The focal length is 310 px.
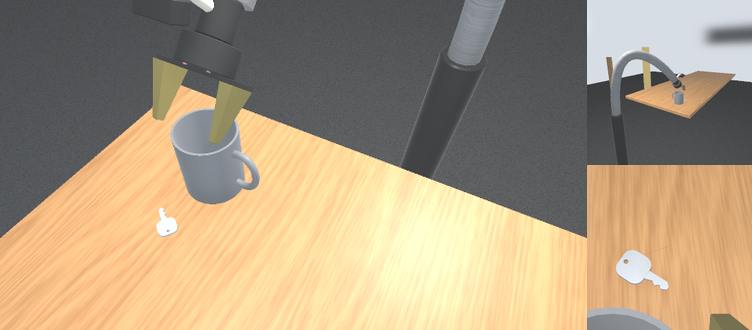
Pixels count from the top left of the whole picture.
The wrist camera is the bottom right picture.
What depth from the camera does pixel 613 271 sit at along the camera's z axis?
25.7 centimetres

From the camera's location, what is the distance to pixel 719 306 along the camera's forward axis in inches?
9.95

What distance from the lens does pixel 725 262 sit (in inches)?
10.52

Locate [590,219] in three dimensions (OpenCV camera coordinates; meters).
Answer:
(-0.071, -0.025, 0.274)

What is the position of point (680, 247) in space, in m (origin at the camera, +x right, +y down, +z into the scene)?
(0.009, 0.000, 0.270)

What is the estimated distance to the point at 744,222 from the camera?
0.929ft

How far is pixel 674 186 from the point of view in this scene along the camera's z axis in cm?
29.4

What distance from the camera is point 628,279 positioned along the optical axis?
0.252 m

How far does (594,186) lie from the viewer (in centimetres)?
28.8

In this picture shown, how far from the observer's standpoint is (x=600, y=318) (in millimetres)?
153

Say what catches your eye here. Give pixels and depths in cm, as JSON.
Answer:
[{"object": "key", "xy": [638, 269], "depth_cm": 25.6}]
